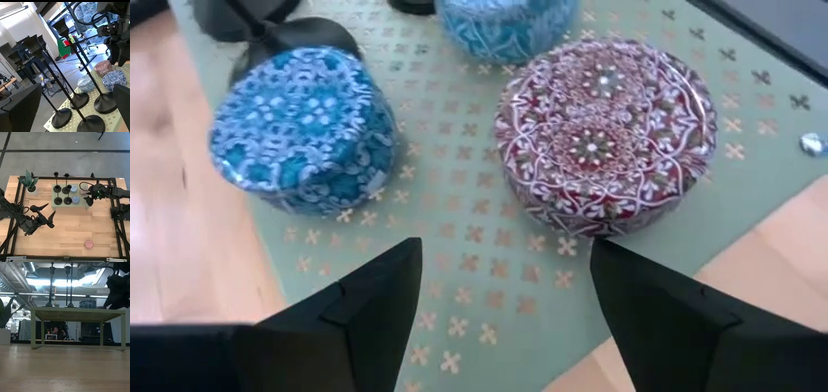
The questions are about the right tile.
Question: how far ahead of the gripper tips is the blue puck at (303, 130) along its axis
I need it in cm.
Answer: 2.1 cm

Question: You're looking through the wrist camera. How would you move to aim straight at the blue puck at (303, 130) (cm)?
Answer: Left 6.8 cm, up 3.4 cm

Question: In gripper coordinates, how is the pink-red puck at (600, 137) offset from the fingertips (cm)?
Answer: Right 2.3 cm, up 3.6 cm, back 0.1 cm

